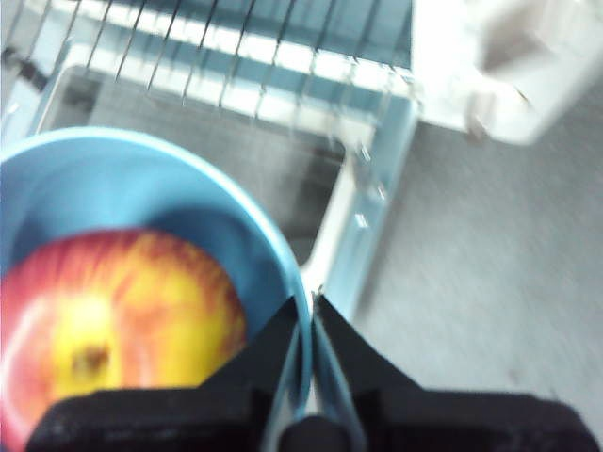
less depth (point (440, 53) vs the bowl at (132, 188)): The bowl at (132, 188)
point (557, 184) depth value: 11 in
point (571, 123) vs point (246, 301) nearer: Point (246, 301)
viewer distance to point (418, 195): 11 in
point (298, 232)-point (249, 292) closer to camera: Point (249, 292)
